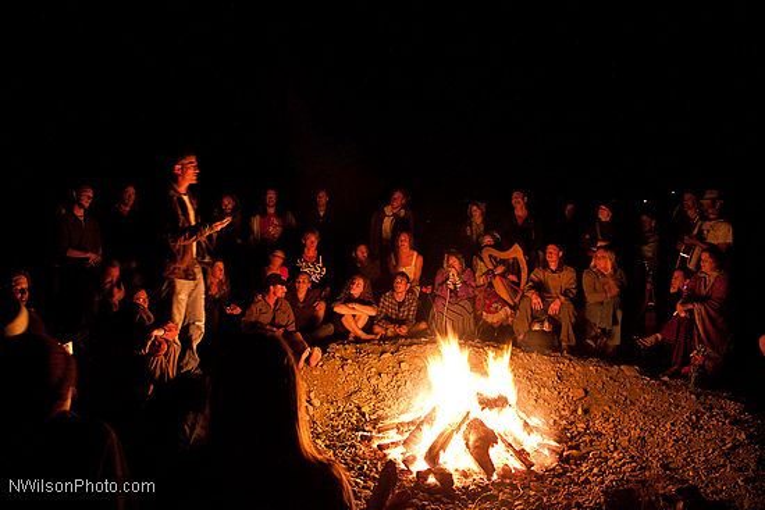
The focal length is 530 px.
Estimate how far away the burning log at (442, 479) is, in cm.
438.3
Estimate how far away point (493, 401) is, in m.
5.164
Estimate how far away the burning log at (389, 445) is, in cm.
502.0
